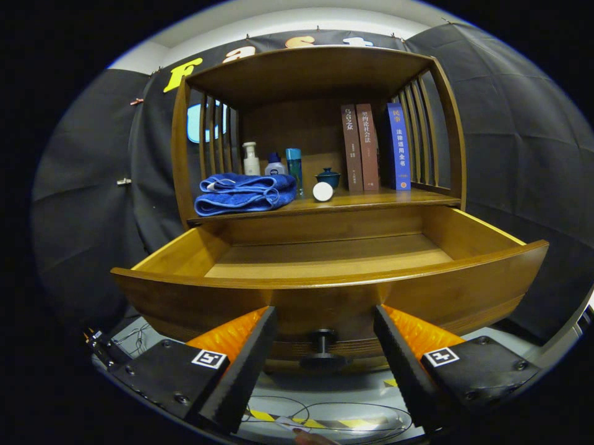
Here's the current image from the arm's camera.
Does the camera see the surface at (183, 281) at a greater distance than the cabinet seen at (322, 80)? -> No.
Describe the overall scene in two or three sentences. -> A wooden cabinet stands in front of dark curtains, with its empty drawer pulled open toward the camera. The shelf above holds a blue towel, some bottles, a small dark lidded vessel, a round white object and upright books. Two black gripper fingers with orange parts reach in from the bottom of the view.
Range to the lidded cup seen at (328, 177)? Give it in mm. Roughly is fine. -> 527 mm from the camera.
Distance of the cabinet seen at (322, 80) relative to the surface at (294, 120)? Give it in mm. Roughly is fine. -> About 210 mm.
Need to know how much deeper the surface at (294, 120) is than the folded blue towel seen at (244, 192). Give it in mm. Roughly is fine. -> The gap is 253 mm.
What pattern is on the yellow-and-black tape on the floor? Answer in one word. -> Striped
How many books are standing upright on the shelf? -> There are three books.
